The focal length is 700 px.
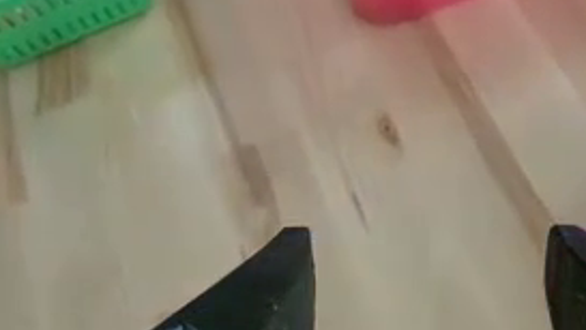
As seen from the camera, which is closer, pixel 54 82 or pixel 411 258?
pixel 411 258

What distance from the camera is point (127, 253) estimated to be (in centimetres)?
32.8

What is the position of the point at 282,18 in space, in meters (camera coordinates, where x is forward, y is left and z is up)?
(0.376, 0.005, 0.079)

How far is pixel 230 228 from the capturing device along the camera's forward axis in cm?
32.4

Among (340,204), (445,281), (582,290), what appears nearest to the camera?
(582,290)

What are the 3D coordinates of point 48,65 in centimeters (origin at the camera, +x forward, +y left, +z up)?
(38.8, 12.8, 5.3)

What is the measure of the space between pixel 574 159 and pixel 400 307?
0.346ft

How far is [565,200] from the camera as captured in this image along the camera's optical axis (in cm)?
30.0

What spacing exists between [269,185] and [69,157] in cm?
10.2

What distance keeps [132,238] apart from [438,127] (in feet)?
0.496

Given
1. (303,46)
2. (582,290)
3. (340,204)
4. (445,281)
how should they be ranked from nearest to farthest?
(582,290)
(445,281)
(340,204)
(303,46)

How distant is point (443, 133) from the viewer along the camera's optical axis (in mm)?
326

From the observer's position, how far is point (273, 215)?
32.3 centimetres

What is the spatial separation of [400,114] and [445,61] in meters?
0.038

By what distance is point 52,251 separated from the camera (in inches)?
13.19

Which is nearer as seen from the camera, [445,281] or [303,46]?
[445,281]

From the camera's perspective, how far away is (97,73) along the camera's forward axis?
37.9cm

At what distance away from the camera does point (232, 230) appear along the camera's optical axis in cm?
32.3

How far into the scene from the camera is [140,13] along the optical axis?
39.0 centimetres

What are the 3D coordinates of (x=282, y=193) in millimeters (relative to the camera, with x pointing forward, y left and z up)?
(327, 4, -13)

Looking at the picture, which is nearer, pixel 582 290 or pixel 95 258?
pixel 582 290

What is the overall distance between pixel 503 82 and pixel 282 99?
110mm

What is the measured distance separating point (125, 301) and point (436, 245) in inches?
5.43
